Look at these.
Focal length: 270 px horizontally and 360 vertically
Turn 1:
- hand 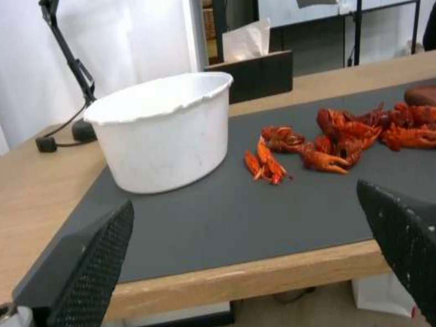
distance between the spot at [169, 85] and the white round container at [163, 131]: 21.3 centimeters
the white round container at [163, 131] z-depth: 35.0 centimeters
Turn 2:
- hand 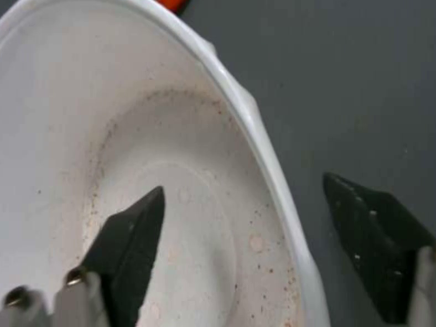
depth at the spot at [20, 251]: 19.9 centimeters
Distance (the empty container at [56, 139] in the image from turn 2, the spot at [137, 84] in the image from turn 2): 7.7 centimeters
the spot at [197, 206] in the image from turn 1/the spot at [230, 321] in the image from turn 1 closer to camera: the spot at [197, 206] in the image from turn 1
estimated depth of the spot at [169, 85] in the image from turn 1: 54.3 centimeters
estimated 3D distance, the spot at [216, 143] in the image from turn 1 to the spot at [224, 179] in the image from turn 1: 4.8 centimeters
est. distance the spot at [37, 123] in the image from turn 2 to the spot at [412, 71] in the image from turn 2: 25.0 centimeters
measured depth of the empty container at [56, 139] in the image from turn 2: 20.9 centimeters
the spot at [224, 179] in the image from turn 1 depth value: 36.9 centimeters
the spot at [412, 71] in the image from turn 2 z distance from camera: 15.4 centimeters
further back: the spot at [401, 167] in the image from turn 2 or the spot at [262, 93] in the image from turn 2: the spot at [262, 93] in the image from turn 2
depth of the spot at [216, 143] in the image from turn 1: 39.6 centimeters
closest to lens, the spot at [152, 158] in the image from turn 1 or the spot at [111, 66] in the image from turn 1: the spot at [152, 158] in the image from turn 1
